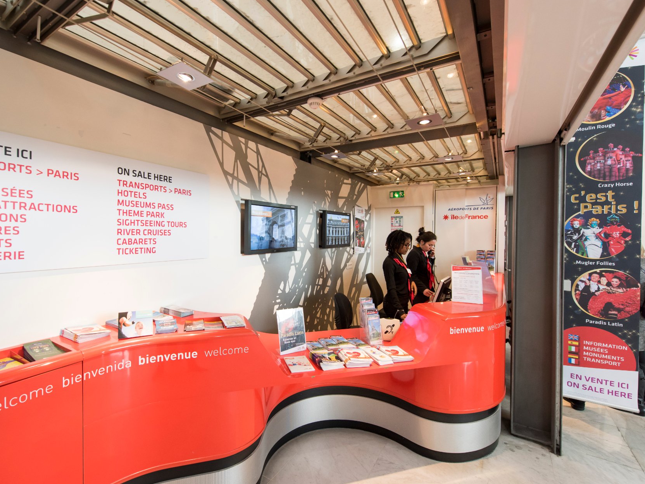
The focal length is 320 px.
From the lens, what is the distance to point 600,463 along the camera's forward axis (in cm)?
254

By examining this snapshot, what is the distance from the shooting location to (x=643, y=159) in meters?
2.92

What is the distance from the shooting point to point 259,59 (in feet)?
7.84

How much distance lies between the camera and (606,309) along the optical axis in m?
2.97

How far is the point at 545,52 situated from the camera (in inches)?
57.2

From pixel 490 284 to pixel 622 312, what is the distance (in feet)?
3.48

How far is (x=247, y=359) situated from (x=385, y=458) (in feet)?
4.73

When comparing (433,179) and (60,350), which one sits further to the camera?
(433,179)

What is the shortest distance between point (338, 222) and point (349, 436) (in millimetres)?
3720

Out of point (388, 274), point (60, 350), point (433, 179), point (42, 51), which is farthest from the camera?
point (433, 179)

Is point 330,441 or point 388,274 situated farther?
point 388,274

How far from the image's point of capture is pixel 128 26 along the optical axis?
1.88 m

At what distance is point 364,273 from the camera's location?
7562 mm

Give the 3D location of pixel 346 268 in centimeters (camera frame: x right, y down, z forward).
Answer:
(45, 54, 642)

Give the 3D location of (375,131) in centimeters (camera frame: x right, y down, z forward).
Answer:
(66, -143, 421)

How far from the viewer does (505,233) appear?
678cm

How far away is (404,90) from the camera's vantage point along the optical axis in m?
3.10

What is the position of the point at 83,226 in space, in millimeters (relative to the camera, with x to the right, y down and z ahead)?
(-1673, -109, 2111)

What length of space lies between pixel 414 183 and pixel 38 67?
7.09 meters

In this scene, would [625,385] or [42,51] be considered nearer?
[42,51]

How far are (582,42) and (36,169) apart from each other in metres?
2.91

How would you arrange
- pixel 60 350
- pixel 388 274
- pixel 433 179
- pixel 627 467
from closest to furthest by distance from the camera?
pixel 60 350, pixel 627 467, pixel 388 274, pixel 433 179

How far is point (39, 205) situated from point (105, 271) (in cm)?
60
